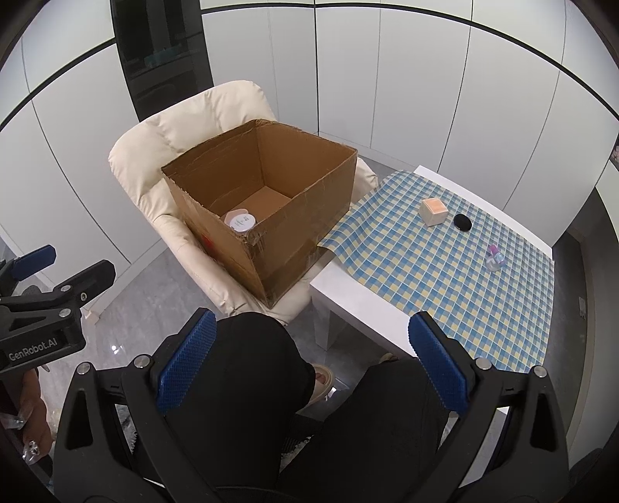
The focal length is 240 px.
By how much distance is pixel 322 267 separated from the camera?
526mm

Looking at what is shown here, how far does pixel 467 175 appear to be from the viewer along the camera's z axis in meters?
1.125

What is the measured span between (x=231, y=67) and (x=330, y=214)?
3.451 feet

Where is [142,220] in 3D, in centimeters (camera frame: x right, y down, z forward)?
(-79.8, -12.1, 92.5)

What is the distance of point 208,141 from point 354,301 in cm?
46.9

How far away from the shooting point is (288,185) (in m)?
0.631

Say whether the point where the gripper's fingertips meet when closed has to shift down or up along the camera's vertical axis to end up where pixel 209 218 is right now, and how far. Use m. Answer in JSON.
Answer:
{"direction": "up", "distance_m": 0.080}

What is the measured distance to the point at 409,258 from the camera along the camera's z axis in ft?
1.604

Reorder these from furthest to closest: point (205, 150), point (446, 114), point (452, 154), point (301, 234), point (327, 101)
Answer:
point (327, 101)
point (452, 154)
point (446, 114)
point (205, 150)
point (301, 234)

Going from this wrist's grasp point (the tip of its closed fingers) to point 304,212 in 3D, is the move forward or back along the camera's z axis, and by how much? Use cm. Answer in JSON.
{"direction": "forward", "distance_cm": 25.3}

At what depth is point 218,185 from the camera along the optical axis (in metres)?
0.572

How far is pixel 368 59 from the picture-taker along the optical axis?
992 millimetres

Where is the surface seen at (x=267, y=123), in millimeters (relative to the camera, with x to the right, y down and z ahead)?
(-108, -304, 532)

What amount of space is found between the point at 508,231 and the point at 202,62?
135.1 centimetres

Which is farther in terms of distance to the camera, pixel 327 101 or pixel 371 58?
pixel 327 101

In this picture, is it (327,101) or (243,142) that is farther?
(327,101)

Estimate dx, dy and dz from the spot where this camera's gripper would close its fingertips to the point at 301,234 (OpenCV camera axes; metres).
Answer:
(-0.017, -0.057, 0.282)

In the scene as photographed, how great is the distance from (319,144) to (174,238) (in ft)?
1.204

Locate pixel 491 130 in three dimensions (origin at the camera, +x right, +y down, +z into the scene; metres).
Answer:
(0.921, -0.589, 0.855)

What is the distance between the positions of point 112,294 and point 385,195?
131.0cm

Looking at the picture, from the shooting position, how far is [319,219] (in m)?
0.443

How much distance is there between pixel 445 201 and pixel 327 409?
77.3 centimetres

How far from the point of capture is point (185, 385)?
72 mm

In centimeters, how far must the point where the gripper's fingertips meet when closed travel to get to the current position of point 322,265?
39.9

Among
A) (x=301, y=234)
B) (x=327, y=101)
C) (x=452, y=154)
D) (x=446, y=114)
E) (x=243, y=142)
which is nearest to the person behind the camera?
(x=301, y=234)

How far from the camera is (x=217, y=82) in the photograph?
0.916 metres
